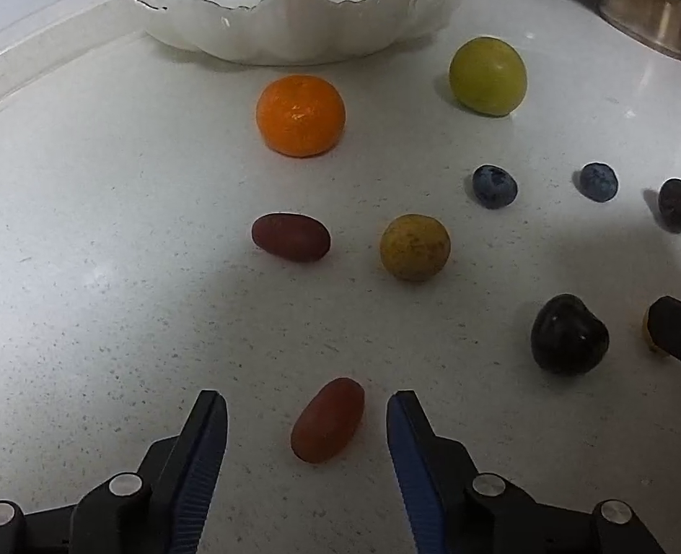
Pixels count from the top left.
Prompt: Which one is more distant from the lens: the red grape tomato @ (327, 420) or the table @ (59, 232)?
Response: the table

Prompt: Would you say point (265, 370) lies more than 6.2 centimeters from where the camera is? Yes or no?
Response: yes

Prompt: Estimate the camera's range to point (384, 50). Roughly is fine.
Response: around 30 centimeters

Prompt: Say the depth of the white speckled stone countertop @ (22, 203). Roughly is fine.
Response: around 21 centimeters

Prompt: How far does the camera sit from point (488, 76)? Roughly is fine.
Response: around 23 centimeters

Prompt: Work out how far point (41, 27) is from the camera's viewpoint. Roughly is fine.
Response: around 30 centimeters

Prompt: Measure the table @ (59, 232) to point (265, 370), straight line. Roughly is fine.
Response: around 14 centimeters

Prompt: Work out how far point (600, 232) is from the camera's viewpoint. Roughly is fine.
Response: around 19 centimeters

